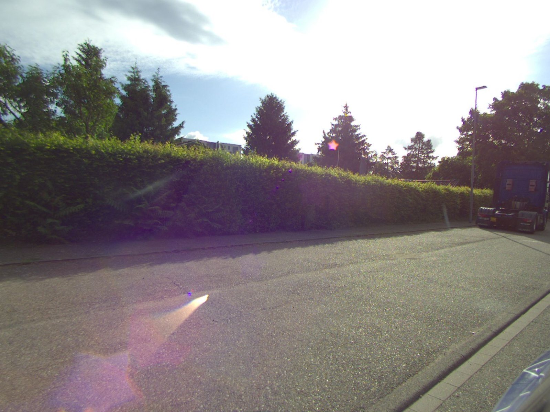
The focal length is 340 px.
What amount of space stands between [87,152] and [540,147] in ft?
144

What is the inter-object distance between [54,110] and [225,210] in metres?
5.21

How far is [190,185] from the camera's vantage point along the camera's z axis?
9.02 m

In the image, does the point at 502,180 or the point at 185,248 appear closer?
the point at 185,248

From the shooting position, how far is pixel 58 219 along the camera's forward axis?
6690 mm

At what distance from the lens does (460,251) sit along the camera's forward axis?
9.79m

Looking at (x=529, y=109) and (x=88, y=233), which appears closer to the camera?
(x=88, y=233)

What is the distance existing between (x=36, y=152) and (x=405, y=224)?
15.1m

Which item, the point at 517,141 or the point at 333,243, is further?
the point at 517,141

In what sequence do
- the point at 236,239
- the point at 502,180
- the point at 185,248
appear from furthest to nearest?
the point at 502,180 → the point at 236,239 → the point at 185,248

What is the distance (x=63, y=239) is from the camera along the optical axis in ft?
23.1

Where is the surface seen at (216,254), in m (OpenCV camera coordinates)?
(-1.24, 0.98, 7.11)

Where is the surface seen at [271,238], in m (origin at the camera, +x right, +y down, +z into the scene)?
(-0.11, 0.86, 9.40)

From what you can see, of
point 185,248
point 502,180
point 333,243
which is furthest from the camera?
point 502,180

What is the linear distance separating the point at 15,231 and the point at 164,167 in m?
3.39

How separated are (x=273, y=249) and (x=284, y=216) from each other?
3.65 m

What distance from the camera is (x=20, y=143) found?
21.7ft

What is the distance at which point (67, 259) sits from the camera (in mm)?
5764

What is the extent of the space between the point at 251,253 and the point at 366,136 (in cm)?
3490

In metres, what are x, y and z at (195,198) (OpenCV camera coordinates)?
(-2.17, -0.18, 9.25)

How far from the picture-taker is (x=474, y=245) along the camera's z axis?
11.2 meters

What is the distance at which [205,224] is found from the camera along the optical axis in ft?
31.0

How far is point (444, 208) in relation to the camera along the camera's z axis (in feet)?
69.5
